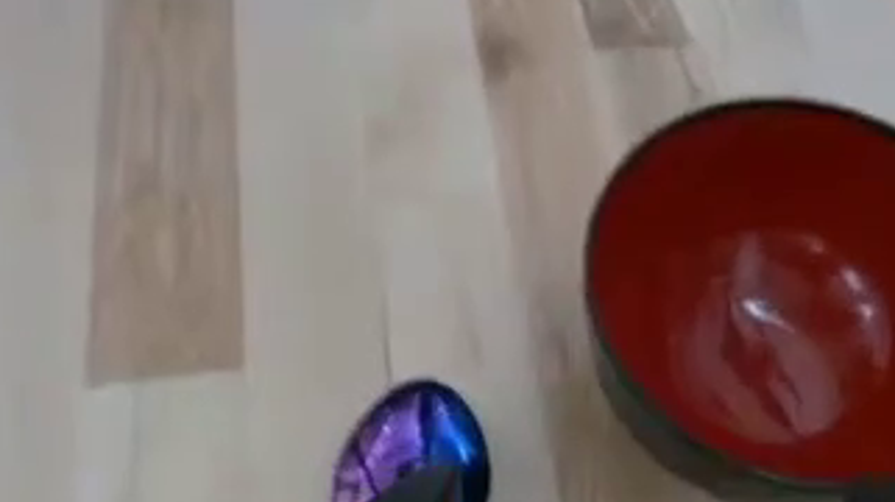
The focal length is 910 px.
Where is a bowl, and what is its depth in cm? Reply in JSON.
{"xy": [809, 308], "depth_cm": 26.0}
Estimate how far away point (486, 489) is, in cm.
25.7
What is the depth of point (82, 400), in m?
0.265
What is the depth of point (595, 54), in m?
0.344
